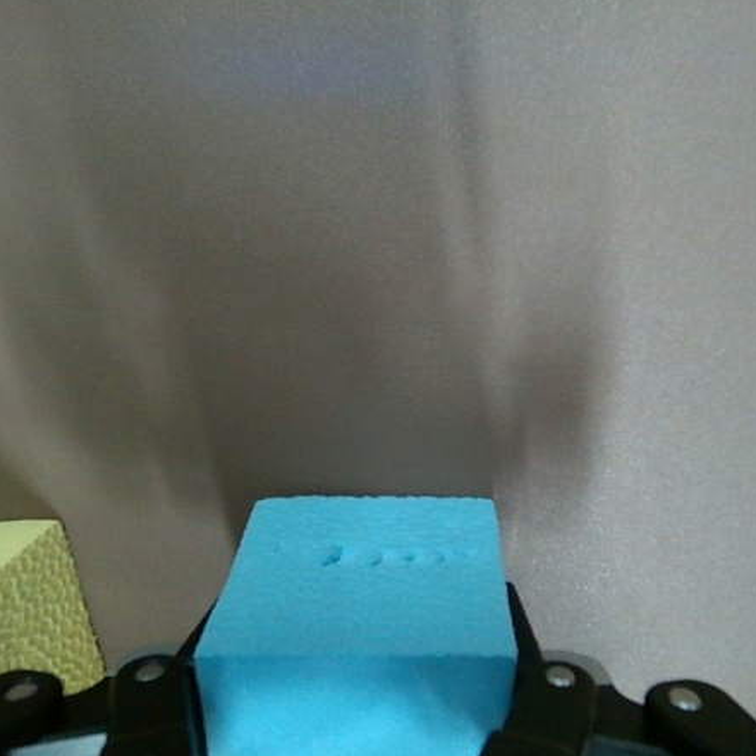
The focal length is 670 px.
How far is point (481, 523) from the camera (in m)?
0.156
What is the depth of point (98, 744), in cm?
10.3
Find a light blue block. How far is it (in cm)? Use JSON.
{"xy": [358, 650], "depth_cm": 11.4}
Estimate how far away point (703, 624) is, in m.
0.173
